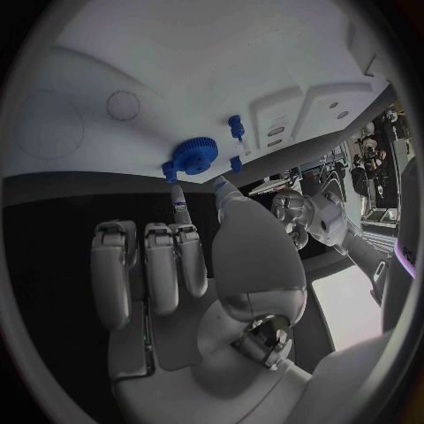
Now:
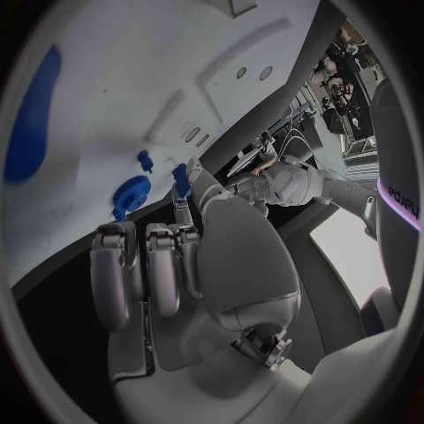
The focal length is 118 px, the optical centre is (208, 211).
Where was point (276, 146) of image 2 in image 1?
[302, 183]
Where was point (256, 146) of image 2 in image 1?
[283, 177]
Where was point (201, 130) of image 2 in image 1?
[282, 132]
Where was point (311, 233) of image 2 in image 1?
[313, 283]
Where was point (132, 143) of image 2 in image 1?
[240, 98]
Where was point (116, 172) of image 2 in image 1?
[203, 116]
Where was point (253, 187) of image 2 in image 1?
[298, 210]
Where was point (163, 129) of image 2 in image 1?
[271, 108]
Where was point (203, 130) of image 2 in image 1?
[283, 133]
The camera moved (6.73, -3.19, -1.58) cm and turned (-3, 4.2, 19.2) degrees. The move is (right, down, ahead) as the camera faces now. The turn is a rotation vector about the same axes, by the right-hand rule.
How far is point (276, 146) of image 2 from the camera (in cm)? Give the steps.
In image 1: (302, 183)
Lens distortion: too large to triangulate
Depth ≈ 109.2 cm
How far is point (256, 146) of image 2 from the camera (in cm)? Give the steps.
In image 1: (283, 177)
Lens distortion: too large to triangulate
Depth ≈ 142.6 cm
